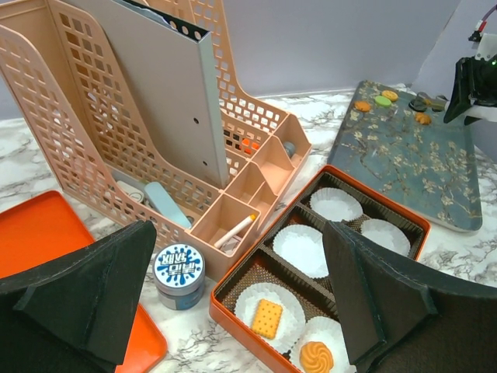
Given the round blue-and-white tin at (180, 263), is the peach lattice plastic desk organiser at (60, 71) down or up from it in the picture? Answer in JSON.
Answer:
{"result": "up"}
Which lateral direction in the image, right or left, should the round blue-and-white tin at (180, 263) be shifted to align with the gripper? Answer in JSON.
Answer:
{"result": "right"}
Which direction, right or left, takes the gripper farther from the peach lattice plastic desk organiser at (60, 71)? Answer in JSON.
Answer:
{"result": "right"}
In this photo, is the gripper on the right or the left side of the yellow-orange square cookie? Answer in JSON.
Answer:
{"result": "left"}
As seen in the frame, should the yellow-orange square cookie be carried up or down to reach the peach lattice plastic desk organiser at (60, 71)? Answer in JSON.
Answer:
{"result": "up"}
